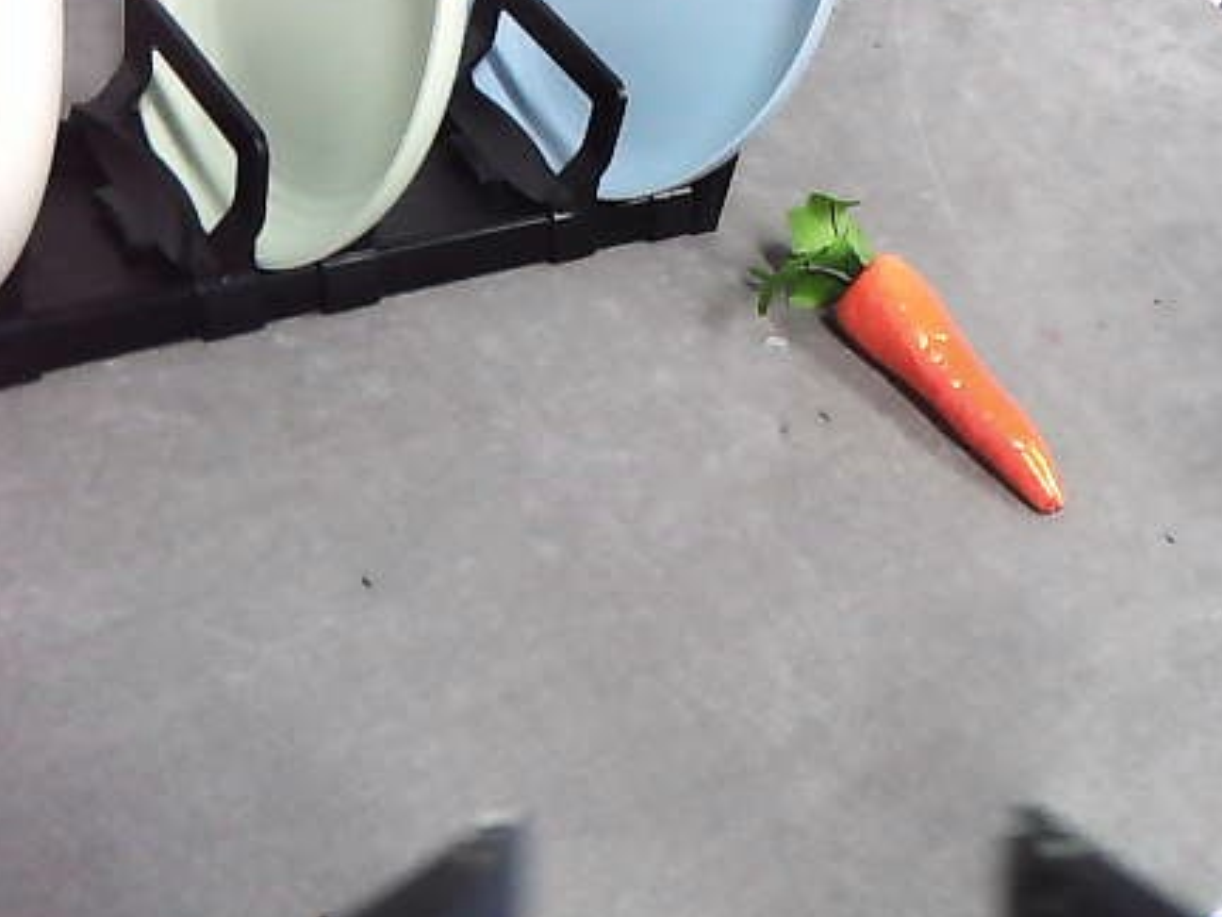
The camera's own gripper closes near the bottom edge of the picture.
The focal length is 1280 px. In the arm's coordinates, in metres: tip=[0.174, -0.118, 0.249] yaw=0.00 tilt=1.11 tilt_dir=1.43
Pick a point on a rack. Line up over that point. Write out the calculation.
Rack: pixel (94, 278)
Going straight down, the gripper lands: below the image
Offset right in the image: about -0.191 m
Offset up in the image: about 0.334 m
Image right, in the arm's axes = (cos(yaw), sin(yaw)) = (cos(0.00), sin(0.00)) = (1.000, 0.000)
Image up, in the arm's axes = (-sin(yaw), cos(yaw)) = (0.000, 1.000)
Move = offset right * image right + offset up * image up = -0.191 * (1.000, 0.000) + 0.334 * (0.000, 1.000) = (-0.191, 0.334) m
Target = tip + move = (0.174, -0.118) + (-0.191, 0.334) = (-0.017, 0.216) m
Distance to move = sqrt((-0.191)^2 + 0.334^2) = 0.385 m
Lined up already (within 0.02 m)? 0.385 >= 0.02, so no
